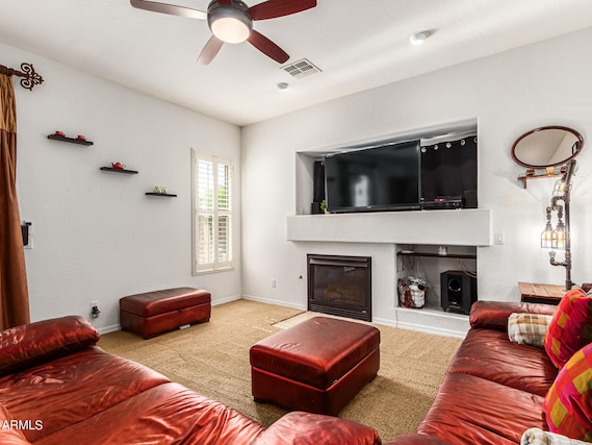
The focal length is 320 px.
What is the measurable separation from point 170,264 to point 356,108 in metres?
3.27

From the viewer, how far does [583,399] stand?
3.26 feet

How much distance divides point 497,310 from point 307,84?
10.3 feet

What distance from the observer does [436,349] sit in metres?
3.09

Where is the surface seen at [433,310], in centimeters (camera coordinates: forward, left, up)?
(372, -162, -103)

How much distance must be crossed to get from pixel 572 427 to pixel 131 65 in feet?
14.0

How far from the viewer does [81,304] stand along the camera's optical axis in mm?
3557

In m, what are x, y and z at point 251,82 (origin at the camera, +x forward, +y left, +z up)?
(3.82, 0.53, 1.67)

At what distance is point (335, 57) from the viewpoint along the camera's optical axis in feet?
10.8

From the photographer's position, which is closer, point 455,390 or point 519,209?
point 455,390

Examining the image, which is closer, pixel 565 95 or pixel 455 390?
pixel 455 390

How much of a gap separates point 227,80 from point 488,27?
2703 mm

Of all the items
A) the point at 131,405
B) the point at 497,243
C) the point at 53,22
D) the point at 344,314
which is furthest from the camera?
the point at 344,314

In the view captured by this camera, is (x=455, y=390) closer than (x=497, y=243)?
Yes

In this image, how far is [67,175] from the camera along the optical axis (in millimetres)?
3471

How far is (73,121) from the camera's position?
3.52 meters

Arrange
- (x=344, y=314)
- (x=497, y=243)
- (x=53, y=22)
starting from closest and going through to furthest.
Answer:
(x=53, y=22) → (x=497, y=243) → (x=344, y=314)

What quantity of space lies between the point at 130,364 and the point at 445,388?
1.70 m

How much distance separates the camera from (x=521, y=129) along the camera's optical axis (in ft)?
10.1

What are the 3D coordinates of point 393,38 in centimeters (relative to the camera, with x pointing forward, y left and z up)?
(293, -91, 171)

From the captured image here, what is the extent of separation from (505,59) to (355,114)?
1680mm

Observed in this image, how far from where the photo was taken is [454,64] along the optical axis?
343cm

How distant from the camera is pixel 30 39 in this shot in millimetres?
2966
